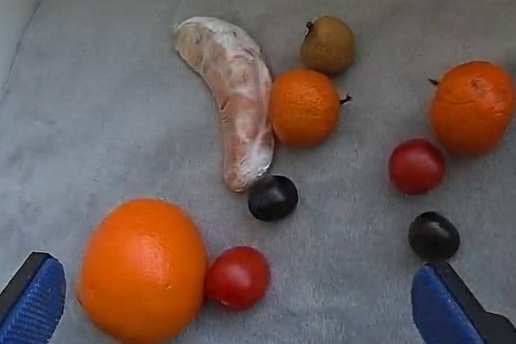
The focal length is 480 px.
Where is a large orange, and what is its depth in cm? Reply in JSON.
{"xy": [143, 263], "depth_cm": 22.3}
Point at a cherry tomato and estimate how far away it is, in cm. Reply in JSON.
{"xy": [237, 280], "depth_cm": 22.8}
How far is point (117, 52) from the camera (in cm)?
33.4
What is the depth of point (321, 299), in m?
0.222
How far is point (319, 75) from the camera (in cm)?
23.6
